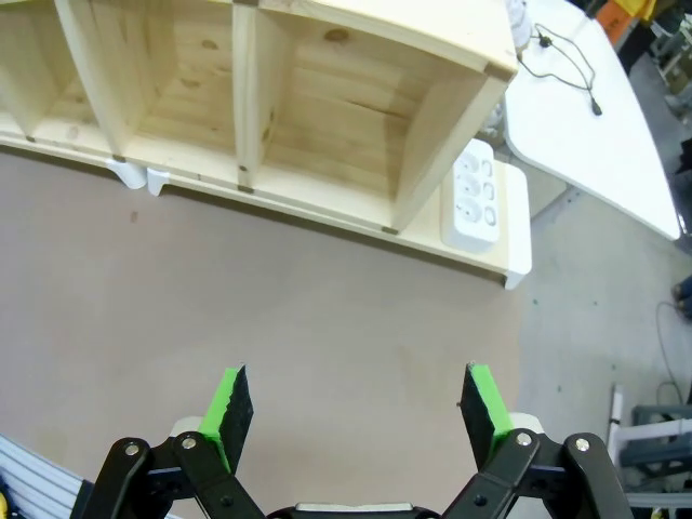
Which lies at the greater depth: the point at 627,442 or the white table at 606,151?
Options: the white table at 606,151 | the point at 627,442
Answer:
the point at 627,442
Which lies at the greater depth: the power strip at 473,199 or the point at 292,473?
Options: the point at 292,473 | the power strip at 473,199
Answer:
the power strip at 473,199
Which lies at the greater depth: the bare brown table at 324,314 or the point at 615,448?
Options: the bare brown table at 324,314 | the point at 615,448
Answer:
the point at 615,448
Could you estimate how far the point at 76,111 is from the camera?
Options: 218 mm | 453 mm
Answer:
453 mm
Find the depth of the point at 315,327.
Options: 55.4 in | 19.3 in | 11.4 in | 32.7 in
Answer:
19.3 in
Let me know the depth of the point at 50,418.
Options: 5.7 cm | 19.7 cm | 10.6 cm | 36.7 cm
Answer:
36.7 cm
